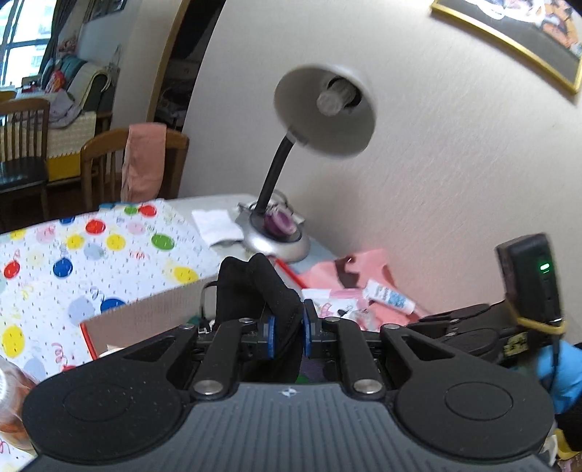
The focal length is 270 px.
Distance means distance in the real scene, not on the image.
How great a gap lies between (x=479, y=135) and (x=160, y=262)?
25.60 inches

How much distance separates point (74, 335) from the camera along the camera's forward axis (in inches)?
10.05

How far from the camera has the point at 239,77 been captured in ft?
2.397

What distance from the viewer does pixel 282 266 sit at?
14.58 inches

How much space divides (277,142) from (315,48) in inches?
11.27

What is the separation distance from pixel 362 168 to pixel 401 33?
349 millimetres

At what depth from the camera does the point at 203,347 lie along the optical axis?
0.086 metres

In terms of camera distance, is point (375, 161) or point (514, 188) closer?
point (514, 188)

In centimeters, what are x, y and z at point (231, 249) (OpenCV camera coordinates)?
(-11.1, 1.5, 52.0)

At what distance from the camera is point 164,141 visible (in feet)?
2.807

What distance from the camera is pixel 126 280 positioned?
0.363 meters

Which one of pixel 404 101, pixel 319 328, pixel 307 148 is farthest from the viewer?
pixel 404 101

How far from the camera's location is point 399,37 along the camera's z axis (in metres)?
0.442

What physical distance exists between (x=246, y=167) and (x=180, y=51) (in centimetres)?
393.5

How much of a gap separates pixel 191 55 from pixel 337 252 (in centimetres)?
439.1

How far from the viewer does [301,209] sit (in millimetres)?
731

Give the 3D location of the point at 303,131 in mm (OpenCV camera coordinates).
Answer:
(21, -154, 359)

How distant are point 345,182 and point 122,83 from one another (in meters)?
1.662

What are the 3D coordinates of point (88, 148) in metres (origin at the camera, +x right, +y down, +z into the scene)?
(-0.610, -0.285, 0.632)

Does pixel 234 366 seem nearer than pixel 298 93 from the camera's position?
Yes

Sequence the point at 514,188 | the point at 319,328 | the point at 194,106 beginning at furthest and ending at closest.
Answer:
1. the point at 194,106
2. the point at 514,188
3. the point at 319,328

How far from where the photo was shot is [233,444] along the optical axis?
1.56 inches

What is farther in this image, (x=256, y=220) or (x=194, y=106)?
(x=194, y=106)
